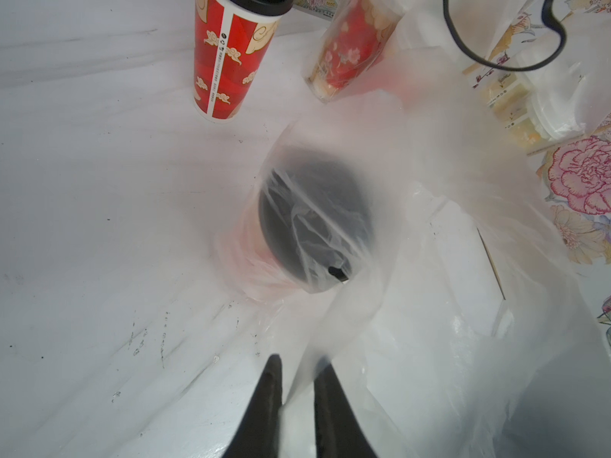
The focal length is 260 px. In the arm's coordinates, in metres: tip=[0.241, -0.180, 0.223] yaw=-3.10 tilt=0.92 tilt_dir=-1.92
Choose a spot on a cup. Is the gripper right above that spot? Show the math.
Cup: pixel (235, 26)
Spot straight below the gripper: (211, 340)
Error right in the image ≈ -0.028 m (measured in the arm's xy plane; from this camera angle, the point appears right of the landing spot)
Error up in the image ≈ 0.240 m
Image right, in the arm's axes = (cos(yaw), sin(yaw)) = (cos(-3.10), sin(-3.10)) = (-0.999, -0.042)
Image up, in the arm's axes = (-sin(yaw), cos(yaw)) = (0.042, -0.999)
Move = error right * image right + error up * image up = -0.028 * (-0.999, -0.042) + 0.240 * (0.042, -0.999) = (0.038, -0.239) m
Target = tip + move = (0.241, -0.180) + (0.038, -0.239) = (0.279, -0.419) m
Length of the move = sqrt(0.038^2 + (-0.239)^2) = 0.242 m
Lined up (within 0.02 m)? 0.242 >= 0.02, so no
